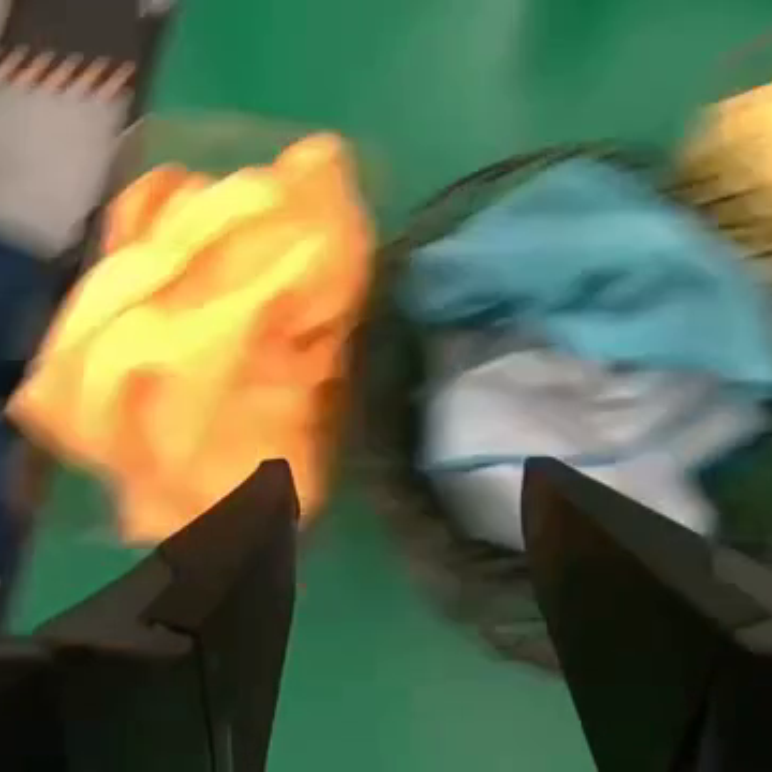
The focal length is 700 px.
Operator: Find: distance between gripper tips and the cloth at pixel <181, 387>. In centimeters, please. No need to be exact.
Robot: 24 centimeters, roughly.
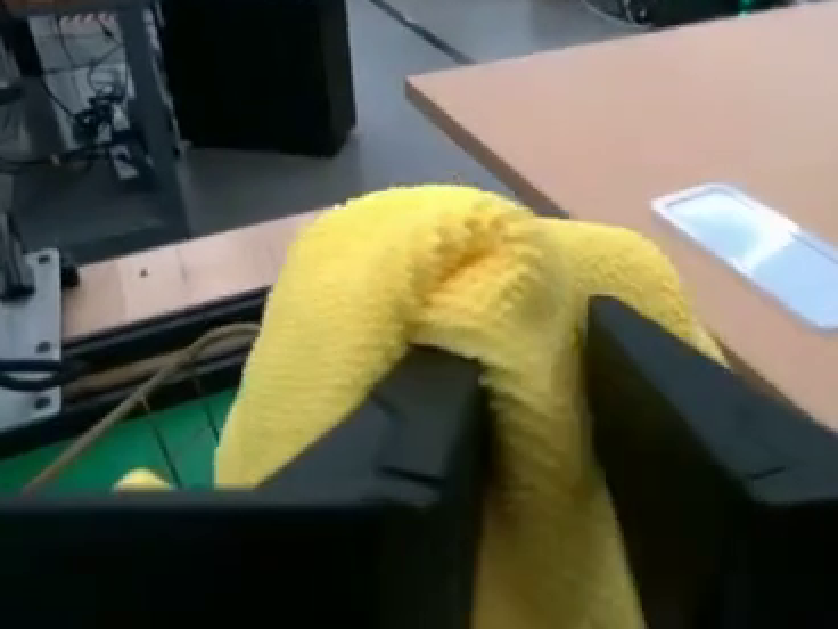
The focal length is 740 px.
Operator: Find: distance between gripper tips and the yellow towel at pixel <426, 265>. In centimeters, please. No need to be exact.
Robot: 3 centimeters, roughly.
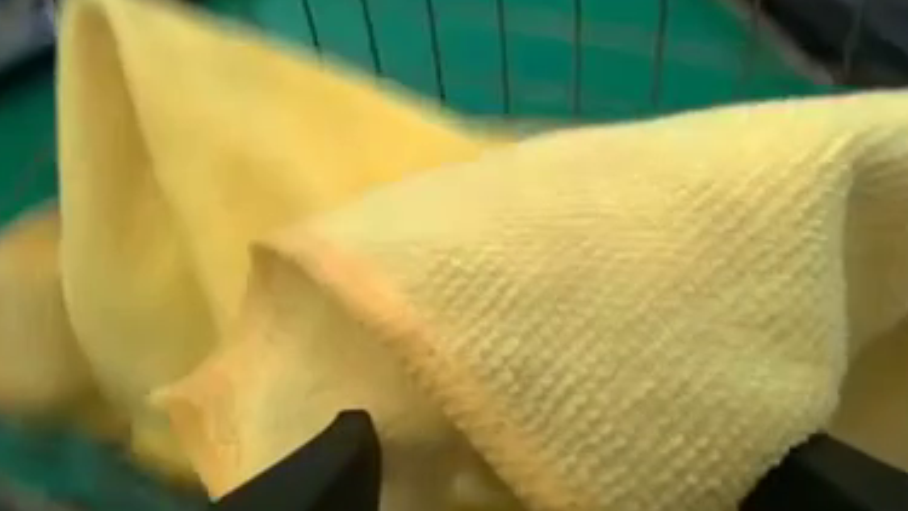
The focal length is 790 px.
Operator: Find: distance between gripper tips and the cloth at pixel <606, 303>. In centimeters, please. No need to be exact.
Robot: 3 centimeters, roughly.
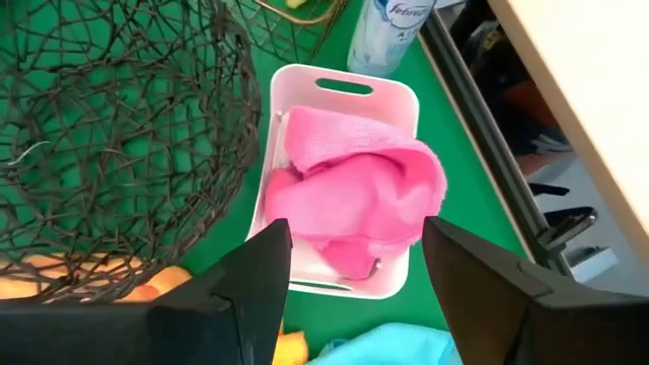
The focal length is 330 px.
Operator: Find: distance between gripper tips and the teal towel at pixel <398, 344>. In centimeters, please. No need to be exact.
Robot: 27 centimeters, roughly.
